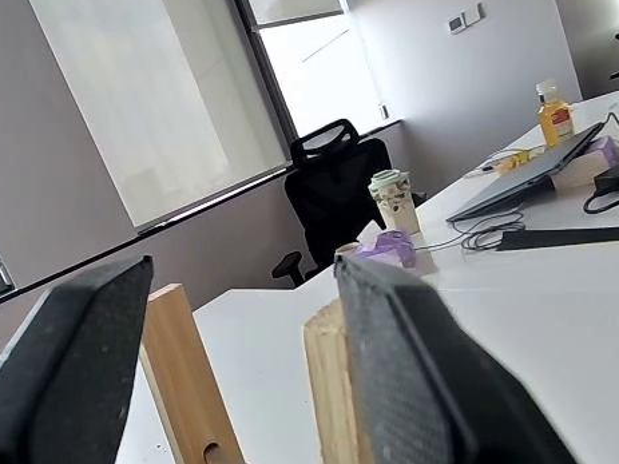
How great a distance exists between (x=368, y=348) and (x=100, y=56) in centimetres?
193.5

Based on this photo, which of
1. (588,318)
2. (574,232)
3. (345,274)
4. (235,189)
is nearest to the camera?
(345,274)

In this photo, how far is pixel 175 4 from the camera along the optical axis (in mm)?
1889

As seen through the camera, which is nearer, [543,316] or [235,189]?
[543,316]

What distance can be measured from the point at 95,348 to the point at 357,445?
0.227 feet

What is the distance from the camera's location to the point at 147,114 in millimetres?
1728

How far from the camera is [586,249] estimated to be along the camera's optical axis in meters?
0.609

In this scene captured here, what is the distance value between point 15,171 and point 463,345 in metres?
1.619

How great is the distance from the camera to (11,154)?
1291 millimetres

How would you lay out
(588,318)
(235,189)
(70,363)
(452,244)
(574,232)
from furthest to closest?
1. (235,189)
2. (452,244)
3. (574,232)
4. (588,318)
5. (70,363)

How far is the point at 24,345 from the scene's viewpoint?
59mm

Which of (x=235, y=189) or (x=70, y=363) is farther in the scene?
(x=235, y=189)

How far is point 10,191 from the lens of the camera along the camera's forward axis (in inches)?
50.16

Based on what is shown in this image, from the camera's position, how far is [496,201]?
88.5 centimetres

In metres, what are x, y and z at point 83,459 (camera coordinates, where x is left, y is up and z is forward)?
(0.038, -0.038, 0.063)

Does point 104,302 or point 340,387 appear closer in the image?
point 104,302

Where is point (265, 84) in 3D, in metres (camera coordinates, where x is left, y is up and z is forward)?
(0.235, 0.772, 2.141)

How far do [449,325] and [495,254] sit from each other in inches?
27.01

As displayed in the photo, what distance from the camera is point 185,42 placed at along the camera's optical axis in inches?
74.77

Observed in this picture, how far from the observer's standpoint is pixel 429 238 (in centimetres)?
88.5

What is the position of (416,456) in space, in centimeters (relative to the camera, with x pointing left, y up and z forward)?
(-1.6, -3.5, 6.5)

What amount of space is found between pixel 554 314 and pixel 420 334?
1.615 ft

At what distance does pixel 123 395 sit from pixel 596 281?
0.580 meters
